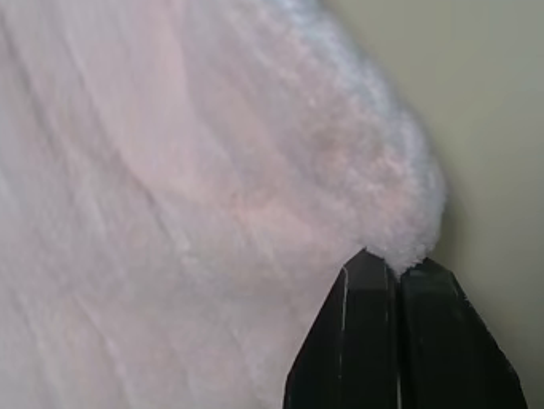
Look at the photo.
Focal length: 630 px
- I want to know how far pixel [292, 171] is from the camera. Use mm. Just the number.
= 137
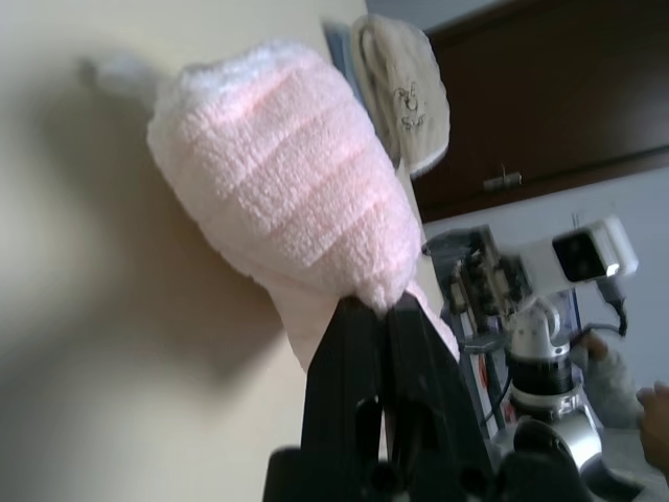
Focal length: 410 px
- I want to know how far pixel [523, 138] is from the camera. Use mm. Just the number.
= 1438
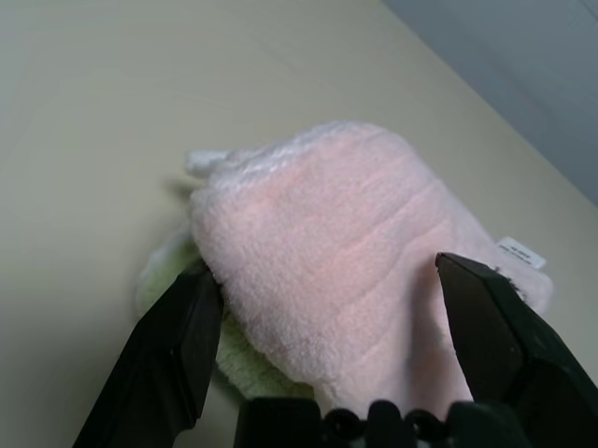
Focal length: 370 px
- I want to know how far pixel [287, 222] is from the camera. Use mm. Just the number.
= 120
